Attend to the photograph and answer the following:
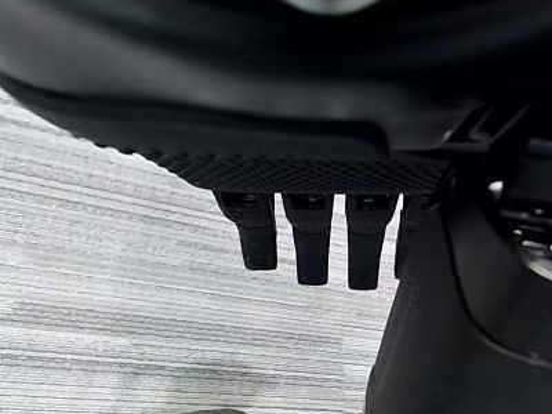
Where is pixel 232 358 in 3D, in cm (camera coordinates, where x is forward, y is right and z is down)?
(52.7, -5.6, 19.2)

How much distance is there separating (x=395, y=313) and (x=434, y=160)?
28 mm

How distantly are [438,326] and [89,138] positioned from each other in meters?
0.062

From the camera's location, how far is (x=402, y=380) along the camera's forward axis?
6.8 centimetres

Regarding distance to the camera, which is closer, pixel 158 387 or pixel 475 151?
pixel 475 151

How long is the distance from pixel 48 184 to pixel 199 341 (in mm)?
256

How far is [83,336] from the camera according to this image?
1.672 feet

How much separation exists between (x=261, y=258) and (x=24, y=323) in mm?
446

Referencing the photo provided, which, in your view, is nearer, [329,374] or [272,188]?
[272,188]

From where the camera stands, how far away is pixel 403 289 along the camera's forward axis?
7.0 cm

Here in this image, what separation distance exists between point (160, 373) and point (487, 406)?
51.2cm

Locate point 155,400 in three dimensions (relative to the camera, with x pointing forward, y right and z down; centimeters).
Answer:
(49.8, -14.1, 22.8)

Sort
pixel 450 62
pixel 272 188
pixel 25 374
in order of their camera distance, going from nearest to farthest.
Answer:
pixel 450 62 → pixel 272 188 → pixel 25 374

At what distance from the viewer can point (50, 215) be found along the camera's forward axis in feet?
1.803

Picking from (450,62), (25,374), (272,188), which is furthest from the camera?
(25,374)

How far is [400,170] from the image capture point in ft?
0.240

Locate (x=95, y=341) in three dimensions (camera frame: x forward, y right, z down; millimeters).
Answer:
(509, -205, 157)

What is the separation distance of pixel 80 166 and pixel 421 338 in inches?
22.83

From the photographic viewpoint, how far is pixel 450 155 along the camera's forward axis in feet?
0.208

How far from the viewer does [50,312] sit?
51.2cm

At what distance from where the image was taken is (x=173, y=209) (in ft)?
1.911

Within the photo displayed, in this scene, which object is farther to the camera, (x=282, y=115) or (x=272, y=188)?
(x=272, y=188)

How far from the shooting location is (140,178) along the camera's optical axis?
0.588 meters
